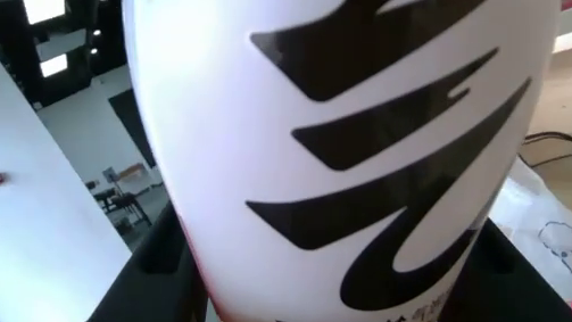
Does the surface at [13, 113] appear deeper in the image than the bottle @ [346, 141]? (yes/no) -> yes
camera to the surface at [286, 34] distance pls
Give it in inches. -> Roughly 1.7in from the viewpoint.
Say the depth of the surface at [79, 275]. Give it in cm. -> 294.7cm, roughly.
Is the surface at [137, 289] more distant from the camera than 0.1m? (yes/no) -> no
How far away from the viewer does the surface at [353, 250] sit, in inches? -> About 2.4in.
